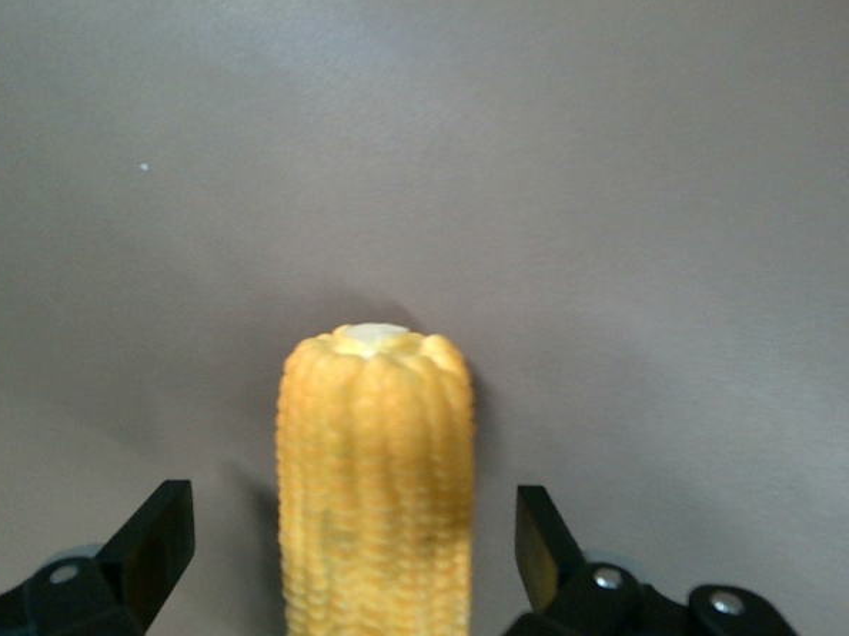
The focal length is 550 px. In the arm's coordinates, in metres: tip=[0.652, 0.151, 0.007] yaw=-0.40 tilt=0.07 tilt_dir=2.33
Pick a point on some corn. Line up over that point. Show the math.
Corn: pixel (375, 481)
Spot straight below the gripper: (359, 496)
Error right in the picture ≈ 0.009 m
Error up in the picture ≈ 0.020 m
Picture right, in the arm's axes = (cos(yaw), sin(yaw)) = (cos(-0.40), sin(-0.40)) = (0.921, -0.389)
Picture up, in the arm's axes = (-sin(yaw), cos(yaw)) = (0.389, 0.921)
Move = error right × picture right + error up × picture up = 0.009 × (0.921, -0.389) + 0.020 × (0.389, 0.921) = (0.016, 0.015) m
Goal = tip + move = (0.652, 0.151) + (0.016, 0.015) = (0.668, 0.166) m
Length of the move = √(0.016² + 0.015²) = 0.022 m
Lined up already (within 0.02 m)? 0.022 ≥ 0.02, so no
